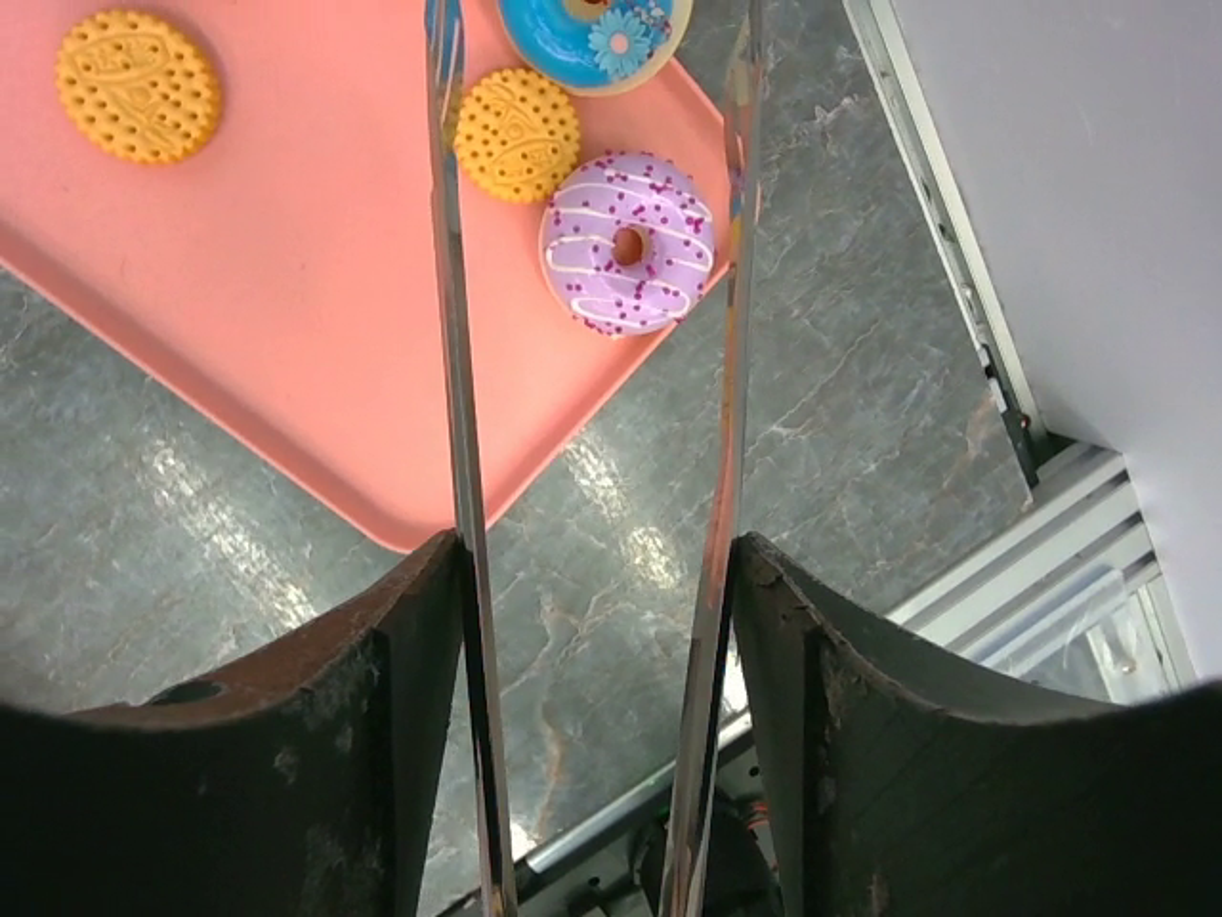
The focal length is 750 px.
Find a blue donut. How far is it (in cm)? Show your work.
Pixel: (596, 52)
Endpoints: (516, 46), (674, 46)
Size in the image = 674 - 516 = 158 px
True size ~ 5.6 cm
Depth = focal length * true size / size in the image = 750 * 5.6 / 158 = 26.6 cm
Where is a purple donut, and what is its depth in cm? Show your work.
Pixel: (625, 239)
Endpoints: (627, 153), (627, 333)
Size in the image = 333 - 153 = 180 px
True size ~ 6.5 cm
Depth = focal length * true size / size in the image = 750 * 6.5 / 180 = 27.1 cm
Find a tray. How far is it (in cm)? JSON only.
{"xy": [256, 272], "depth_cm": 27.9}
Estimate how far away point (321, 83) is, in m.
0.268
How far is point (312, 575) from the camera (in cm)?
31.7
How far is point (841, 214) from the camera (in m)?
0.332
